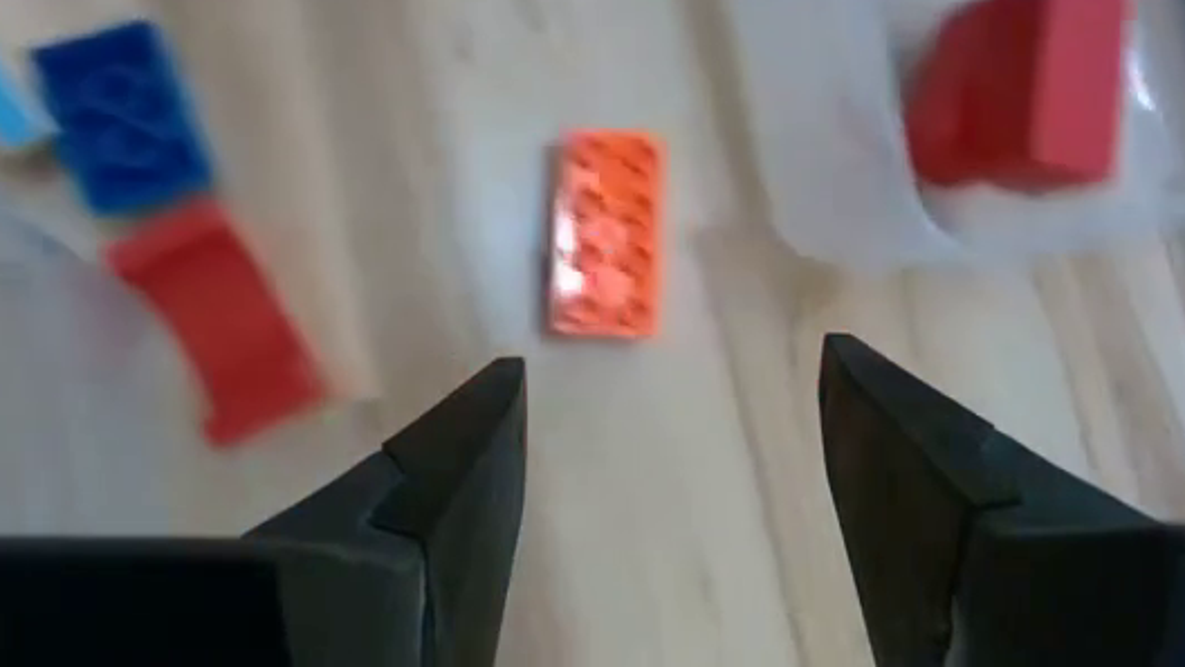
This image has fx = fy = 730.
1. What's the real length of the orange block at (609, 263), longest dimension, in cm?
About 6.5 cm
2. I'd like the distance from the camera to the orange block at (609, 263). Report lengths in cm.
About 22.3 cm
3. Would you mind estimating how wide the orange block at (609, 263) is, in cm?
About 3.6 cm
